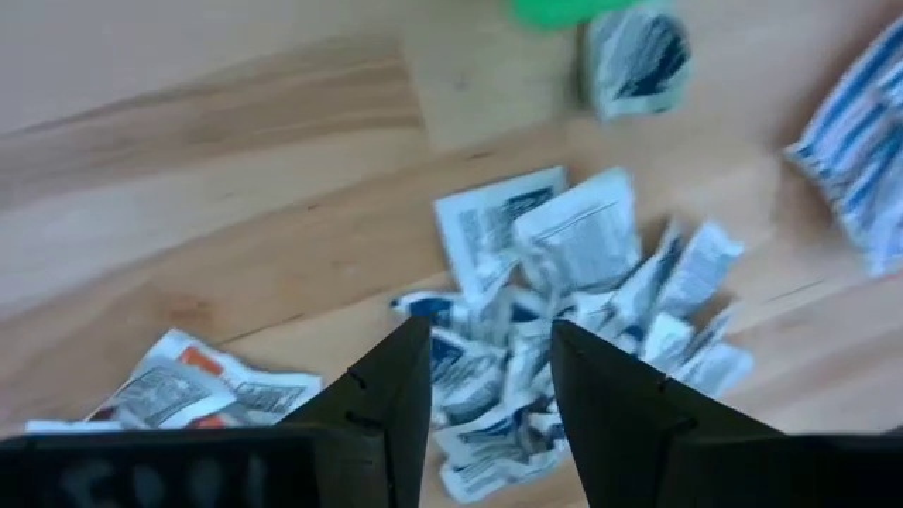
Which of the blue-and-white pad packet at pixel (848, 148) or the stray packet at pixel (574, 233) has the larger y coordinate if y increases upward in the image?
The blue-and-white pad packet
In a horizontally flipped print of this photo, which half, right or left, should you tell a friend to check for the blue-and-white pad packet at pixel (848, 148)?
Left
